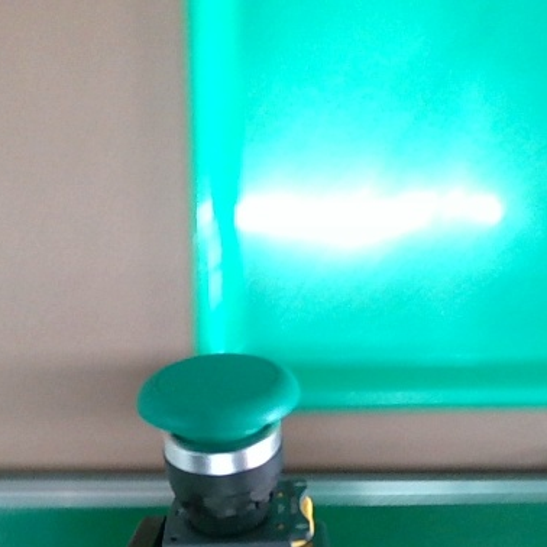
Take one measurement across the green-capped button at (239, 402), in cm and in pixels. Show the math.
Physical size ≈ 3.7 cm
Edge pixels: (138, 402), (295, 402)
Size in pixels = 295 - 138 = 157 px
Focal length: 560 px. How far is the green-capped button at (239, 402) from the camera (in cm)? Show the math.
Depth = focal length × physical size / size in pixels = 560 × 3.7 / 157 = 13.2 cm
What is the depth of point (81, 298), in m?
0.289
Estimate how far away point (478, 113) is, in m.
0.274
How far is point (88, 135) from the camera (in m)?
0.280
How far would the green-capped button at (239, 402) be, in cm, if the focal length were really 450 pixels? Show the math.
Depth = focal length × physical size / size in pixels = 450 × 3.7 / 157 = 10.6 cm
